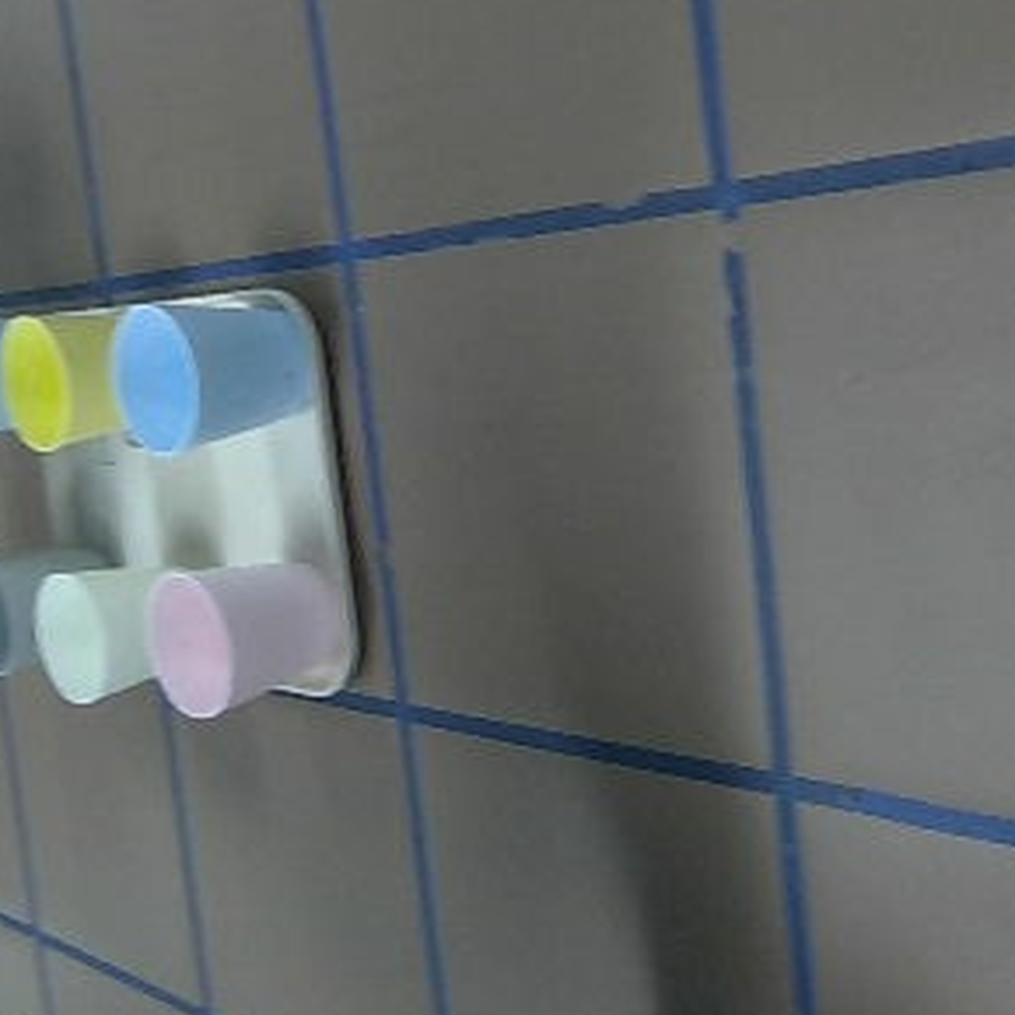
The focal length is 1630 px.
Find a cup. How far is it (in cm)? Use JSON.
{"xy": [236, 635], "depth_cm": 81.6}
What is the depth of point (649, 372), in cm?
68.2
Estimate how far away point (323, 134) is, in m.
0.818
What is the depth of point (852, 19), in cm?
57.9
